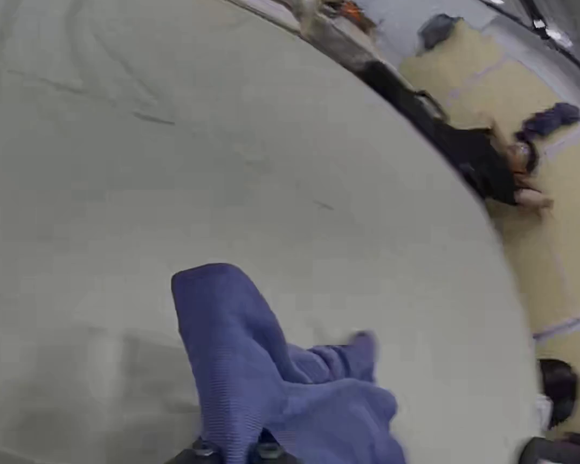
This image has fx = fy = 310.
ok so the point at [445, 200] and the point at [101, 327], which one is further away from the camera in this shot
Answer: point at [445, 200]
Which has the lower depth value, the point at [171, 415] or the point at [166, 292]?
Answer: point at [171, 415]
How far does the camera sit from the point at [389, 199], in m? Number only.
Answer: 0.563
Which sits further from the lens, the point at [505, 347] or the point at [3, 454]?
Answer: point at [505, 347]
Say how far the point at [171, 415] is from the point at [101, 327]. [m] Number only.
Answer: 0.079
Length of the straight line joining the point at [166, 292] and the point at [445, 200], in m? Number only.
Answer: 0.867
